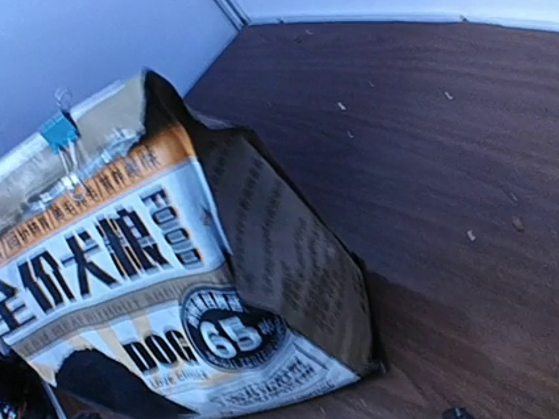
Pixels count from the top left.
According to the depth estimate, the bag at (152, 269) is 24.2 cm from the camera.
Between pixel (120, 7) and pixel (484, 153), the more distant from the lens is pixel (120, 7).
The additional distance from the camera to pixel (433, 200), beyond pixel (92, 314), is 13.3 cm.
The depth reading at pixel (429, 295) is 35.7 cm.
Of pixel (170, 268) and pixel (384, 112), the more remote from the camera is pixel (384, 112).
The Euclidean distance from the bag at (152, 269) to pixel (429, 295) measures 23.1 cm.
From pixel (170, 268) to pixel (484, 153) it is 31.8 cm.
